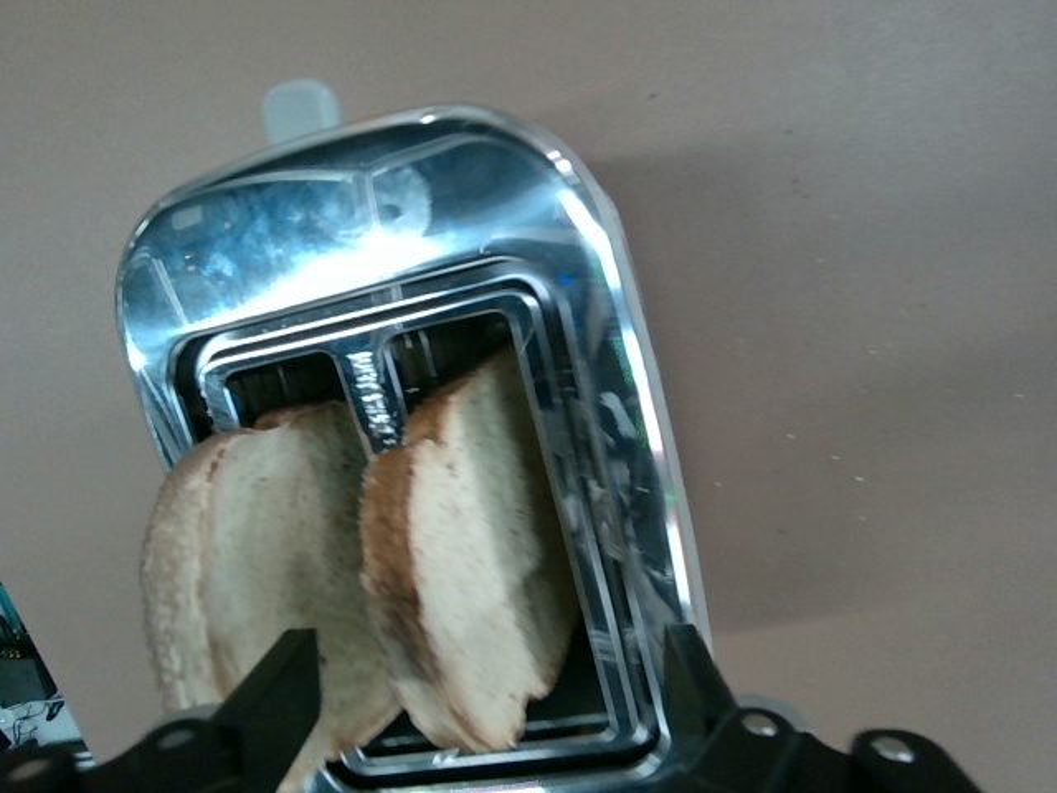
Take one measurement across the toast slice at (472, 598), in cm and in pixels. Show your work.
Real size ≈ 9.7 cm
Endpoints: (422, 404), (511, 746)
Size in the image = √((511 - 422)² + (746 - 404)²) = 353 px
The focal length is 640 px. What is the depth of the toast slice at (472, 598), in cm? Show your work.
Distance from the camera = focal length × real size / size in the image = 640 × 9.7 / 353 = 17.6 cm
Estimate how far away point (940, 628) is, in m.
0.37
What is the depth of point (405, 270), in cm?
16.6
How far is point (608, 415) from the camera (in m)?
0.17
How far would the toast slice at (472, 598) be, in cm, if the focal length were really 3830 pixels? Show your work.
Distance from the camera = focal length × real size / size in the image = 3830 × 9.7 / 353 = 105.2 cm
